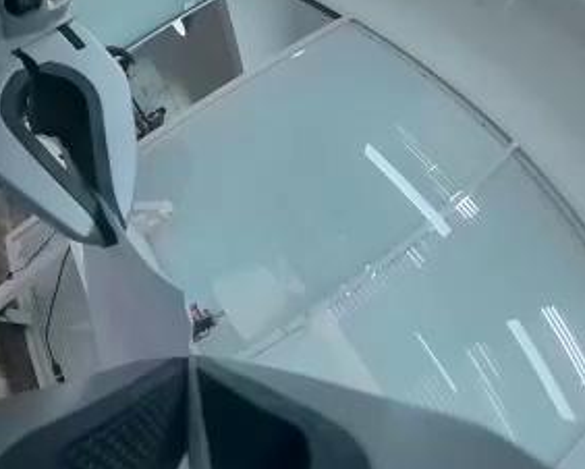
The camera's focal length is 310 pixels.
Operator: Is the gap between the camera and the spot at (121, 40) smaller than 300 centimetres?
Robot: yes
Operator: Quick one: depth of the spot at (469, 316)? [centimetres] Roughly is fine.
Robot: 99 centimetres
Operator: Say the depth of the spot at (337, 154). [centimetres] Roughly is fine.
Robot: 116 centimetres
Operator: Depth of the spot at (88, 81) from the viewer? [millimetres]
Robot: 116 millimetres
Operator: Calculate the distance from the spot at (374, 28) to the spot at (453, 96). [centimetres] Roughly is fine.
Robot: 48 centimetres
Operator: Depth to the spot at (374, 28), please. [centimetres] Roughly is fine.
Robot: 132 centimetres
